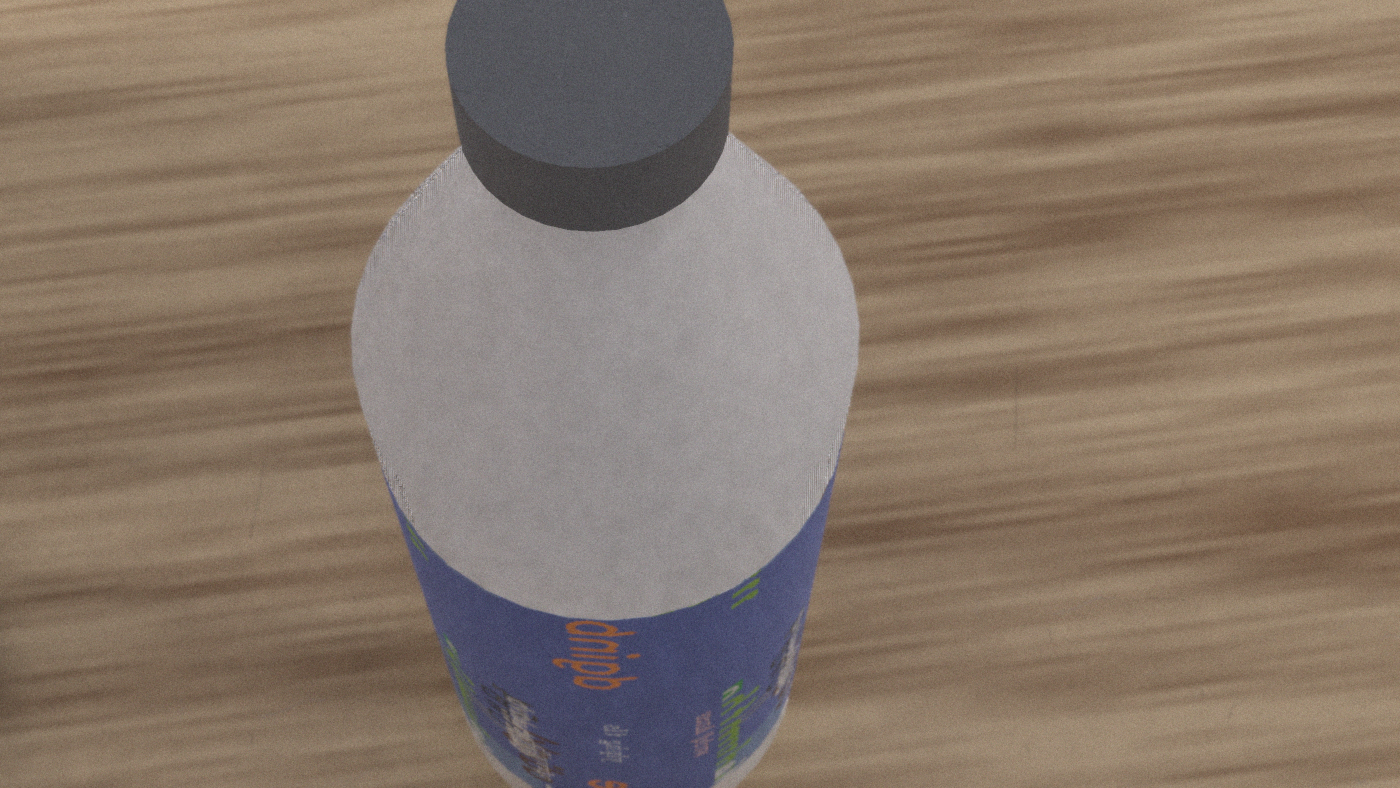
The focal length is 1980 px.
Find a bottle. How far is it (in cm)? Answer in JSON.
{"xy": [608, 396], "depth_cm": 23.3}
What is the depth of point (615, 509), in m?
0.24
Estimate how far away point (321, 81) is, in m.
0.46
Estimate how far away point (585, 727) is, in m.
0.32
